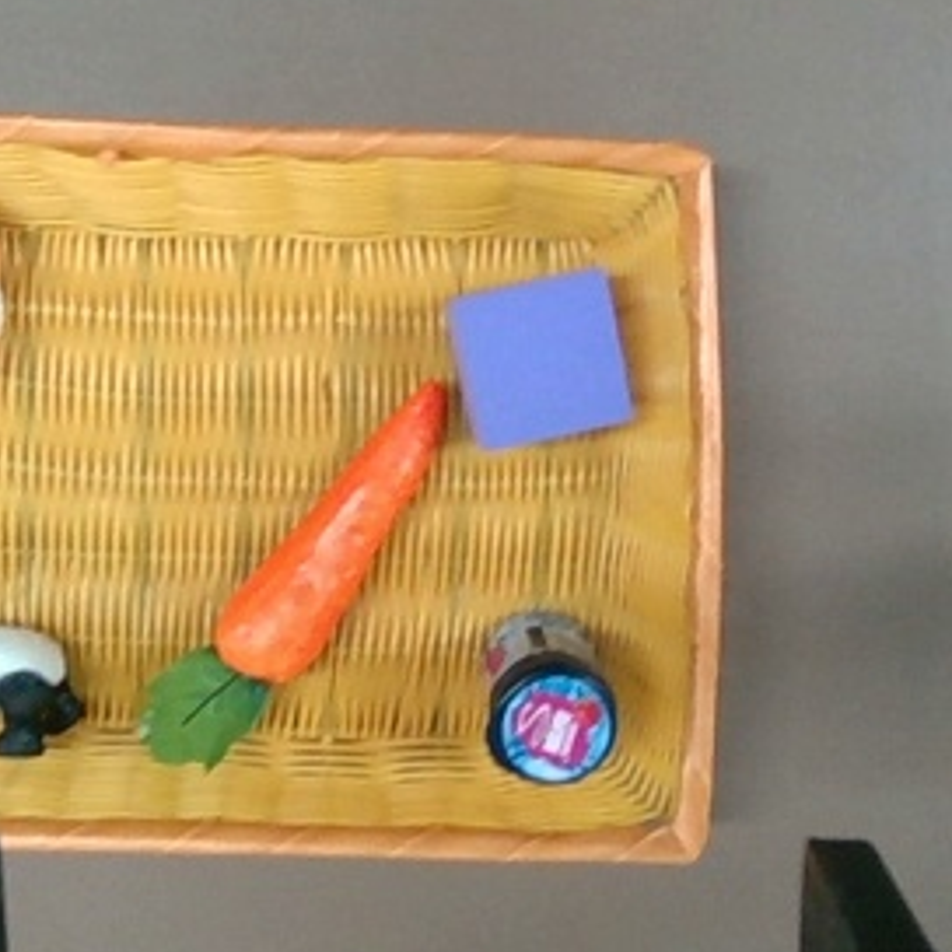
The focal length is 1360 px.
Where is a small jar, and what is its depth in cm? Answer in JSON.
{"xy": [551, 733], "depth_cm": 50.4}
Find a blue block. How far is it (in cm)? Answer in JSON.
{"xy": [533, 341], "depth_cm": 51.7}
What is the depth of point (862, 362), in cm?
59.7
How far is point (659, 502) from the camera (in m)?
0.547
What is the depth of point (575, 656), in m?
0.517
